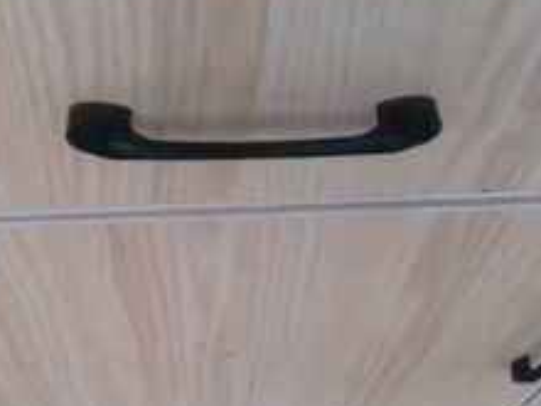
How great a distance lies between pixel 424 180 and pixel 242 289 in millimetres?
114

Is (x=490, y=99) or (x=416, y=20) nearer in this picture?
(x=416, y=20)

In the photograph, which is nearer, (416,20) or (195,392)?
(416,20)

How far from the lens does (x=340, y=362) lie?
1.646 ft

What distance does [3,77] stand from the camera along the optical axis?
0.262 metres

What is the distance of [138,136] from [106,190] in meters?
0.052

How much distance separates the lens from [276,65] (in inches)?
10.62

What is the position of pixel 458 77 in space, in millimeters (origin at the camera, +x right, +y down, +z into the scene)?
(64, -42, 285)

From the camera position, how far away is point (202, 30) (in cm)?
25.3

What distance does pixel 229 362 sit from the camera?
0.486m

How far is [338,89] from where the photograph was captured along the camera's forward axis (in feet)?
0.931

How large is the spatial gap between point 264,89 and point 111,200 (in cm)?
8.7

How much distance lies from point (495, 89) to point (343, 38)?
6.4 cm

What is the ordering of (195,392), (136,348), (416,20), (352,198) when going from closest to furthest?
(416,20) < (352,198) < (136,348) < (195,392)

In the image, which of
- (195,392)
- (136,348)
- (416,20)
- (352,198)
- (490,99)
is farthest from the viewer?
(195,392)

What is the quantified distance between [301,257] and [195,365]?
139 millimetres

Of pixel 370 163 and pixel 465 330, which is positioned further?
pixel 465 330

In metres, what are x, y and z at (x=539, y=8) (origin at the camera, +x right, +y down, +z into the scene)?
(0.083, -0.059, 0.261)

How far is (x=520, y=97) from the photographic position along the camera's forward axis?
29.6cm

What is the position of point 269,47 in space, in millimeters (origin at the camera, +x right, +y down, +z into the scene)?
(0, -48, 263)

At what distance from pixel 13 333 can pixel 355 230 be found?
191 mm

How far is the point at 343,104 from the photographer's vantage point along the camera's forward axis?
0.290 metres

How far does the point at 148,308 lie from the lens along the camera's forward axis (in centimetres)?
41.5
